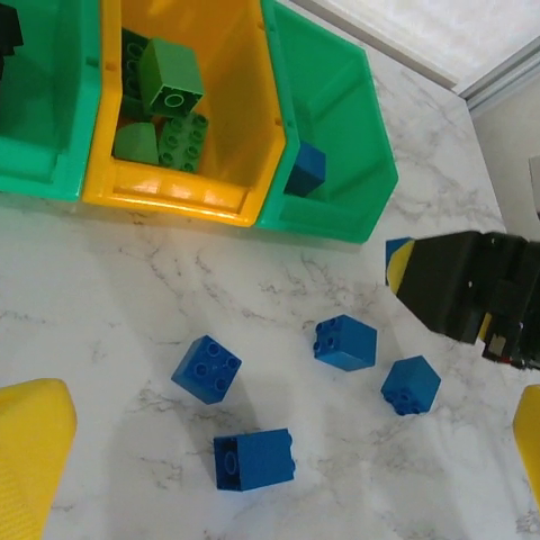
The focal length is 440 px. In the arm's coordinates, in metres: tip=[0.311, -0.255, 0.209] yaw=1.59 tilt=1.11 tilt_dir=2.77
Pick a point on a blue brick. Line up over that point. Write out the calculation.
Blue brick: at (205, 374)
Spot straight below the gripper: (72, 448)
Error right in the image ≈ 0.062 m
Error up in the image ≈ 0.046 m
Image right, in the arm's axes = (cos(yaw), sin(yaw)) = (cos(1.59), sin(1.59)) = (-0.019, 1.000)
Image up, in the arm's axes = (-sin(yaw), cos(yaw)) = (-1.000, -0.019)
Move = error right · image right + error up · image up = 0.062 · (-0.019, 1.000) + 0.046 · (-1.000, -0.019) = (-0.047, 0.061) m
Target = tip + move = (0.311, -0.255) + (-0.047, 0.061) = (0.264, -0.194) m
Distance to move = √((-0.047)² + 0.061²) = 0.077 m
Lined up before the move (within 0.02 m)? 0.077 ≥ 0.02, so no
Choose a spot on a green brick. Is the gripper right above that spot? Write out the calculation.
Green brick: at (172, 87)
Spot straight below the gripper: (72, 448)
Error right in the image ≈ 0.000 m
Error up in the image ≈ 0.216 m
Image right, in the arm's axes = (cos(yaw), sin(yaw)) = (cos(1.59), sin(1.59)) = (-0.019, 1.000)
Image up, in the arm's axes = (-sin(yaw), cos(yaw)) = (-1.000, -0.019)
Move = error right · image right + error up · image up = 0.000 · (-0.019, 1.000) + 0.216 · (-1.000, -0.019) = (-0.216, -0.004) m
Target = tip + move = (0.311, -0.255) + (-0.216, -0.004) = (0.095, -0.259) m
Distance to move = √((-0.216)² + (-0.004)²) = 0.216 m
Lined up (within 0.02 m)? 0.216 ≥ 0.02, so no
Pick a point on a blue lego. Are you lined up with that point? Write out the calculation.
Blue lego: at (254, 460)
Spot straight below the gripper: (72, 448)
Error right in the image ≈ 0.097 m
Error up in the image ≈ -0.003 m
Image right, in the arm's axes = (cos(yaw), sin(yaw)) = (cos(1.59), sin(1.59)) = (-0.019, 1.000)
Image up, in the arm's axes = (-sin(yaw), cos(yaw)) = (-1.000, -0.019)
Move = error right · image right + error up · image up = 0.097 · (-0.019, 1.000) + (-0.003) · (-1.000, -0.019) = (0.001, 0.097) m
Target = tip + move = (0.311, -0.255) + (0.001, 0.097) = (0.312, -0.158) m
Distance to move = √(0.001² + 0.097²) = 0.097 m
Lined up (within 0.02 m)? 0.097 ≥ 0.02, so no
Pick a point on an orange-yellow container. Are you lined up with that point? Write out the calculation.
Orange-yellow container: at (222, 28)
Spot straight below the gripper: (72, 448)
Error right in the image ≈ 0.032 m
Error up in the image ≈ 0.309 m
Image right, in the arm's axes = (cos(yaw), sin(yaw)) = (cos(1.59), sin(1.59)) = (-0.019, 1.000)
Image up, in the arm's axes = (-sin(yaw), cos(yaw)) = (-1.000, -0.019)
Move = error right · image right + error up · image up = 0.032 · (-0.019, 1.000) + 0.309 · (-1.000, -0.019) = (-0.310, 0.026) m
Target = tip + move = (0.311, -0.255) + (-0.310, 0.026) = (0.001, -0.229) m
Distance to move = √((-0.310)² + 0.026²) = 0.311 m
Lined up (within 0.02 m)? 0.311 ≥ 0.02, so no
